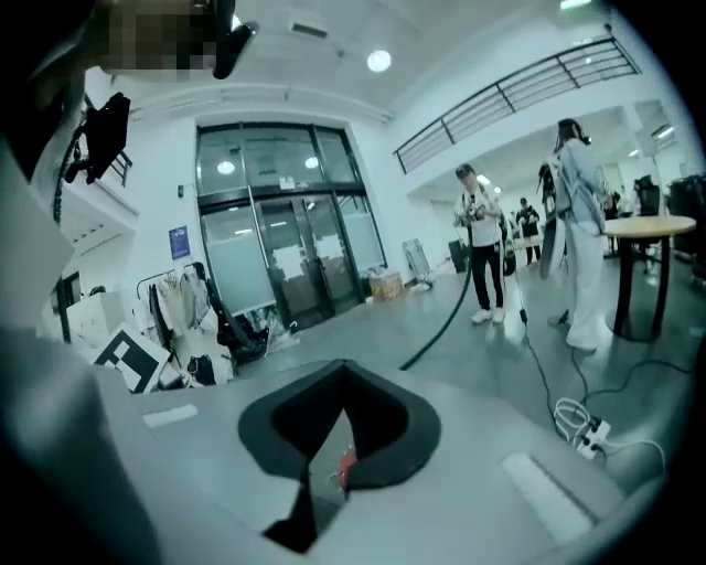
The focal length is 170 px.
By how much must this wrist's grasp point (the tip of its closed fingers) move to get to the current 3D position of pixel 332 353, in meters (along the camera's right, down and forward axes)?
(-0.200, 0.852, 1.794)

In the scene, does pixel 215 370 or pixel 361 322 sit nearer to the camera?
pixel 215 370

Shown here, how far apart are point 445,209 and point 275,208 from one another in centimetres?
532.0

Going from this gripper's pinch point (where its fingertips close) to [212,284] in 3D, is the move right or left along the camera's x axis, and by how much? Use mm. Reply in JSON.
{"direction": "left", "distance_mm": 1908}

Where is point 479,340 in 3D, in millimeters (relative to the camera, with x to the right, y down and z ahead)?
(1187, 568, 1253)

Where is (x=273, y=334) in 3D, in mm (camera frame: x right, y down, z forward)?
(-1184, 870, 2370)

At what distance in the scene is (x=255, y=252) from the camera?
2.651m

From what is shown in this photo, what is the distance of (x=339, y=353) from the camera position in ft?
6.106

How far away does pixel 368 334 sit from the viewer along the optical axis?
2.127m

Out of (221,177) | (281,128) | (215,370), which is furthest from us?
(281,128)

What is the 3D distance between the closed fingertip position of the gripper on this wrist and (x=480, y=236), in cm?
187.8

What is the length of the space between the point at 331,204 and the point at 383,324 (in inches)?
102.69

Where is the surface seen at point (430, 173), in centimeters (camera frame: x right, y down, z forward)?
(190.3, -246.6, 332.1)

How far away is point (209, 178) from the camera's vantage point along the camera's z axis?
7.262 feet

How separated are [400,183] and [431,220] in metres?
1.460

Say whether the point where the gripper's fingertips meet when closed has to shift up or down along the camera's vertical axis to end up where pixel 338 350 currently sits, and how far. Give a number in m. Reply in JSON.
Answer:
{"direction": "down", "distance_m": 0.826}

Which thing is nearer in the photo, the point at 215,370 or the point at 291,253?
the point at 215,370

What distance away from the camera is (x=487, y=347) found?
113.0 centimetres

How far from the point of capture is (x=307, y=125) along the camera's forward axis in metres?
3.147

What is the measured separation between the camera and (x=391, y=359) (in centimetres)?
149.1

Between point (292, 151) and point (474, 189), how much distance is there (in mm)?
3577

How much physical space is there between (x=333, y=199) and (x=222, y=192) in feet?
7.048

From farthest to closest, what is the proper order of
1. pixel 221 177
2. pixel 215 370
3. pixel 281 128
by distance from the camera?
pixel 281 128
pixel 221 177
pixel 215 370

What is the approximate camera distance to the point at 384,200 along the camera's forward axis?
3.674 m

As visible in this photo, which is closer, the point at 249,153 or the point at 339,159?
the point at 249,153

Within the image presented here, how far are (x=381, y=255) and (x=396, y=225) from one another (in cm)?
80.8

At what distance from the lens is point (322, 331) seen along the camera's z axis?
266.9cm
